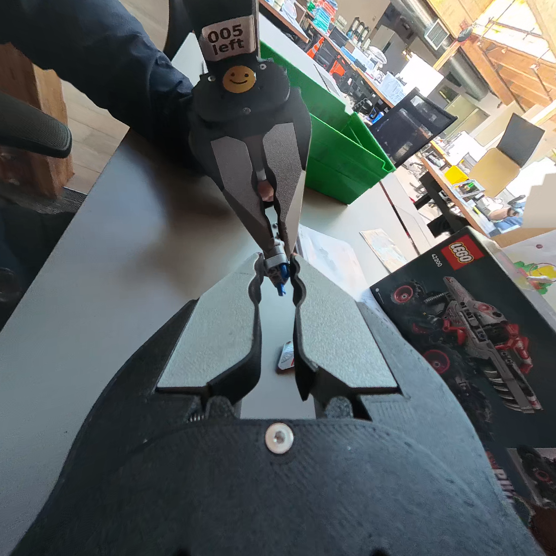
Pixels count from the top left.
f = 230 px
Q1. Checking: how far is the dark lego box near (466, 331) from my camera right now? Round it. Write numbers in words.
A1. twenty-five centimetres

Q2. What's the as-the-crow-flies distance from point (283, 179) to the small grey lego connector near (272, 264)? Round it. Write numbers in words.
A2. six centimetres

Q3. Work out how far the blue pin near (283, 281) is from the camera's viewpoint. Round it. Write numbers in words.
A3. fifteen centimetres

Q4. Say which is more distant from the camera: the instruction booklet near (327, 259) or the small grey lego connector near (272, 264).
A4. the instruction booklet

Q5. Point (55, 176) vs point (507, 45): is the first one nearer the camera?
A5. yep

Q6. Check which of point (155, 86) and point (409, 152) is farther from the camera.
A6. point (409, 152)

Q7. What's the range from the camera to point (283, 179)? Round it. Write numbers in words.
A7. sixteen centimetres

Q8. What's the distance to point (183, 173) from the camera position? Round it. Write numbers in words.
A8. twenty-seven centimetres

